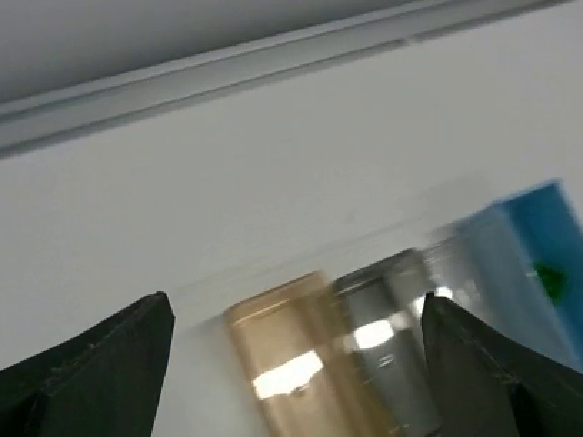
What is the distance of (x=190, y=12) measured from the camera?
488 millimetres

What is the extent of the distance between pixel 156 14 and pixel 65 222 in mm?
186

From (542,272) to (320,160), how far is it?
239 millimetres

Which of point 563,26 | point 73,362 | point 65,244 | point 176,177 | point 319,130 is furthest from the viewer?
point 563,26

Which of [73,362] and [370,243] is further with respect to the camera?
[370,243]

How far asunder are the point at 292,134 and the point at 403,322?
0.202 meters

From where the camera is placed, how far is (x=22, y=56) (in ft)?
1.472

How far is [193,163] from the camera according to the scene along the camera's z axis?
50.2 centimetres

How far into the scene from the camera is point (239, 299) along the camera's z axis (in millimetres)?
473

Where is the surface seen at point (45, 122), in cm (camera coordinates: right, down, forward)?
(-20.9, -8.2, 48.7)

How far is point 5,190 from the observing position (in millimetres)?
460

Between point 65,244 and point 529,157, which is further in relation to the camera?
point 529,157

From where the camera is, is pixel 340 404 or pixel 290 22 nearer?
pixel 340 404

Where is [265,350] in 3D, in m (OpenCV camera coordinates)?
(-0.022, 0.110, 0.463)

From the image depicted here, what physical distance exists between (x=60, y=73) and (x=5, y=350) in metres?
0.233

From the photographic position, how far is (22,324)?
16.96 inches

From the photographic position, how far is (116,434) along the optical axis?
11.2 cm

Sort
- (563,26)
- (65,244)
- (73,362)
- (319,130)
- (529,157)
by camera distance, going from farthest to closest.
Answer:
(563,26), (529,157), (319,130), (65,244), (73,362)

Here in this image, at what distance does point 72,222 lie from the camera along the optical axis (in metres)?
0.463

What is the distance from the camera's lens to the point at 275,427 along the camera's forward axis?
0.445m

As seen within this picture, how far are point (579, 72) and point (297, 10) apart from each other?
0.343 m

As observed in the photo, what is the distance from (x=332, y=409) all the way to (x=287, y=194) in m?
0.191

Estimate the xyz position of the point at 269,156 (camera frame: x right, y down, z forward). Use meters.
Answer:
(-0.020, -0.057, 0.520)
